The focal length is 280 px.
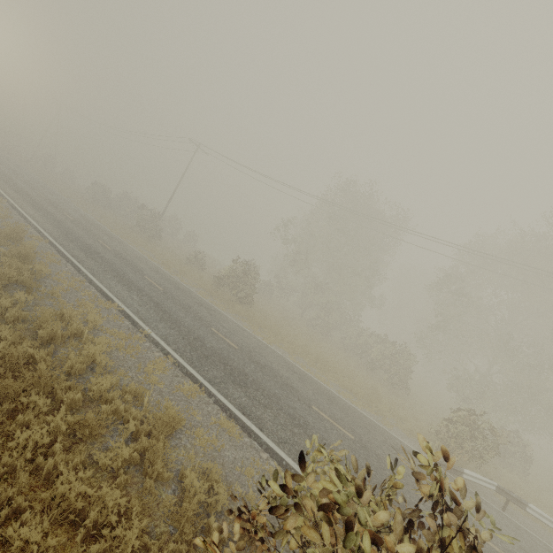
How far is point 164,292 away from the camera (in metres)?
15.3

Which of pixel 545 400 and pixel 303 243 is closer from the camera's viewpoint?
pixel 545 400

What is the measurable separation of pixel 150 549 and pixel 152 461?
1.40 metres

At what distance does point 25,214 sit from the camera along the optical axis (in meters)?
16.7

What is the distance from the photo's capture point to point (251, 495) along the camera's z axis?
227 inches

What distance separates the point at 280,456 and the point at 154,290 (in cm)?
1062

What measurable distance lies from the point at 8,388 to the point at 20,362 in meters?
1.30

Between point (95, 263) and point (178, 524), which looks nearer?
point (178, 524)

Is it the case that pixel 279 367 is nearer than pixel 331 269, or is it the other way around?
pixel 279 367

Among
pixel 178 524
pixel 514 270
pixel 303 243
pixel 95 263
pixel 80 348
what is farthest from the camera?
pixel 303 243

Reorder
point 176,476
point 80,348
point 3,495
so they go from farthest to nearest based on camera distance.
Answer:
point 80,348
point 176,476
point 3,495

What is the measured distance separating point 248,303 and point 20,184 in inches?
875

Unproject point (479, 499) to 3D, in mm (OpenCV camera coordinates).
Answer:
(1907, 2102, 2683)

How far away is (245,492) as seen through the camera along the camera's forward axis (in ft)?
19.6

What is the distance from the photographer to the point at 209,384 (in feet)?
29.4

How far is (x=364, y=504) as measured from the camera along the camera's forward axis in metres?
2.36

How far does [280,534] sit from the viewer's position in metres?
2.78

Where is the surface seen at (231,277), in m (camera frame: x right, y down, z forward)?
(-3.91, 0.10, 24.42)

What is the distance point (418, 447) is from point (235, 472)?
1077 centimetres

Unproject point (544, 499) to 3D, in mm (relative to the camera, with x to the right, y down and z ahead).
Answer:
(13331, 11104, 14204)

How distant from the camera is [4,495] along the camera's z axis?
148 inches
